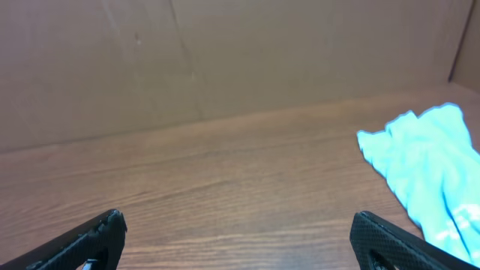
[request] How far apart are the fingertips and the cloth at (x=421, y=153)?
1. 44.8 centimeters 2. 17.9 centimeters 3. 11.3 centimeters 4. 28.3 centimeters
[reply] 1
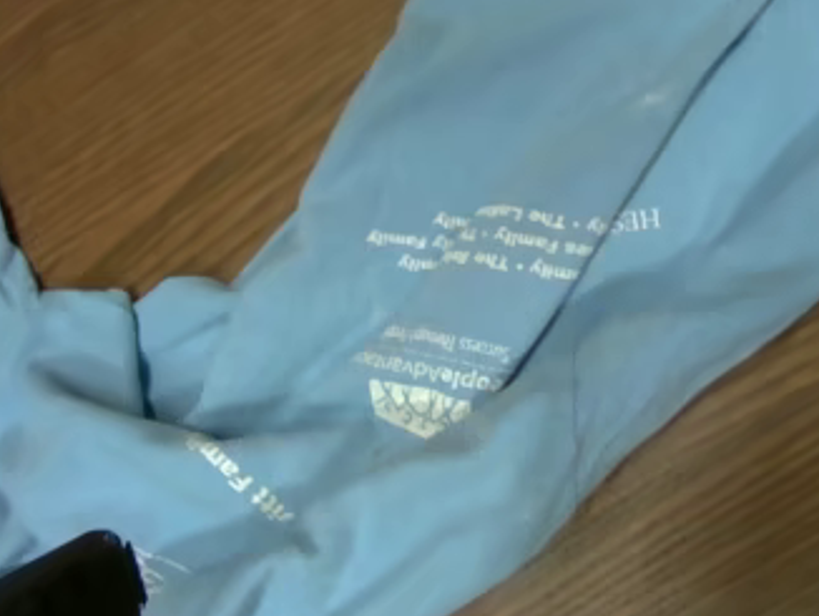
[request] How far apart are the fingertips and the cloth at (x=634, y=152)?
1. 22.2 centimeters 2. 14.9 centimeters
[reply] 1
